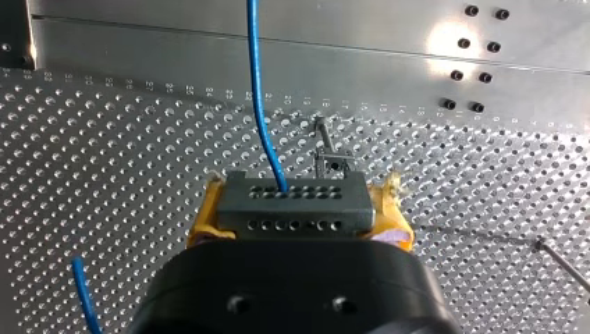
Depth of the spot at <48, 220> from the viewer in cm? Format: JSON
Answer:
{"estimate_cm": 48.1}
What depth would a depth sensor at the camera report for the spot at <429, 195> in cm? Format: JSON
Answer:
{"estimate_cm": 47.4}
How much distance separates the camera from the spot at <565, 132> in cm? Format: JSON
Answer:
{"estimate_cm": 44.7}
